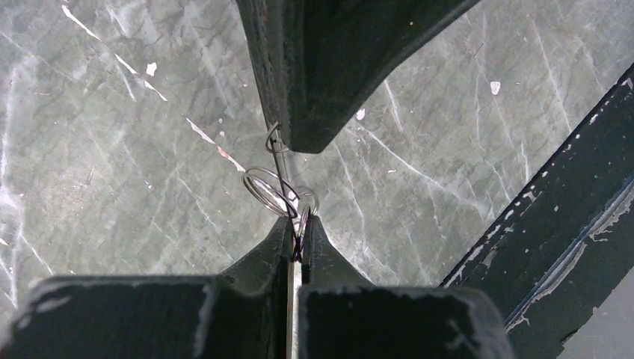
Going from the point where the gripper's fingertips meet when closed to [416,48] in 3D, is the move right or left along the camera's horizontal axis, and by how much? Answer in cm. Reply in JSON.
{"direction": "right", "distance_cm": 2.8}

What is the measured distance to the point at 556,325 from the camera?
0.847 feet

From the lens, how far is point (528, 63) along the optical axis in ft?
0.80

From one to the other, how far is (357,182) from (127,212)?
0.515 ft

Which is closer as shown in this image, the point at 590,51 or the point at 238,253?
the point at 238,253

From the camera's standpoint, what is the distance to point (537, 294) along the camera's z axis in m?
0.26

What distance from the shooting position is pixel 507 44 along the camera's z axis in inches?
9.46

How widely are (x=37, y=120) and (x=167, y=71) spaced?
85 millimetres

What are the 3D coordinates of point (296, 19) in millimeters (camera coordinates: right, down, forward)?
(-3, -24, 48)

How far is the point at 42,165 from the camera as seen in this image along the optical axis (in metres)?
0.20

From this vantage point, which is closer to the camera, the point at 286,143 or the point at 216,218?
the point at 286,143

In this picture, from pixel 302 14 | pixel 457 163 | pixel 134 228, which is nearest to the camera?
pixel 302 14

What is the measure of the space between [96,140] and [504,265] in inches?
12.12

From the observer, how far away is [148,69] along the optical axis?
0.21m

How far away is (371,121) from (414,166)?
0.05m

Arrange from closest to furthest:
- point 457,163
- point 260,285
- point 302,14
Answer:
1. point 302,14
2. point 260,285
3. point 457,163

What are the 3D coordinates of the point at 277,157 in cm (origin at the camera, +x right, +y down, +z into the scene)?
(-2.7, -1.6, 22.0)

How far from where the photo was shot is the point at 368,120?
0.755 feet

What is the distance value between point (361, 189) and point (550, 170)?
0.15 meters

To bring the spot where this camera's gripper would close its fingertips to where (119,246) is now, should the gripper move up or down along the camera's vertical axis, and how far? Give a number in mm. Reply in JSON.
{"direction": "down", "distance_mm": 26}

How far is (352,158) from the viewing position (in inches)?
9.06

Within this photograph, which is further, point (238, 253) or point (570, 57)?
point (570, 57)

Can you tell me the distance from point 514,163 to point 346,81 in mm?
233

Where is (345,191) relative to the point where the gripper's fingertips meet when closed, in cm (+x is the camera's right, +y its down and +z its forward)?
(2.7, -1.0, 8.2)

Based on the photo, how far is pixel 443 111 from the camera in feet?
0.78

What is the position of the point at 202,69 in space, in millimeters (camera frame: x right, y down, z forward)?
(-75, -74, 212)

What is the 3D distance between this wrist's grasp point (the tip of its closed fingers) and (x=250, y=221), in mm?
85
